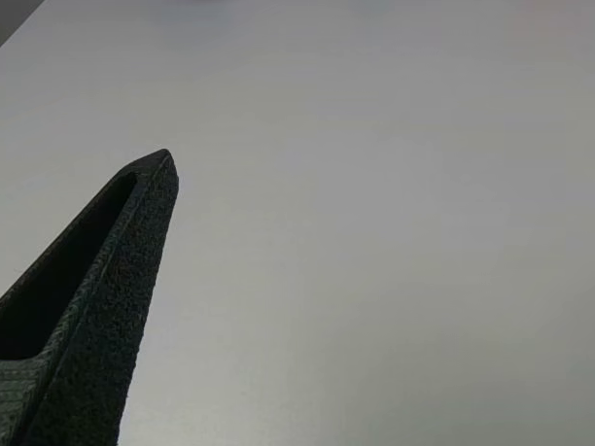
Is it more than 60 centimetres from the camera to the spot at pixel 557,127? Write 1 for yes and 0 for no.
0

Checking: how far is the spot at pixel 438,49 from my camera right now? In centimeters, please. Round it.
Around 41 centimetres

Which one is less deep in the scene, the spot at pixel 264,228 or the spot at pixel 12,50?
The spot at pixel 264,228

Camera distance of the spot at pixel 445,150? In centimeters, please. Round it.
Around 33 centimetres

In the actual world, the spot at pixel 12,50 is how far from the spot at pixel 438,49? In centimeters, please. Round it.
Around 31 centimetres

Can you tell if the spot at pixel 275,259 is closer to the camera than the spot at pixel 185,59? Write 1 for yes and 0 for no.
1

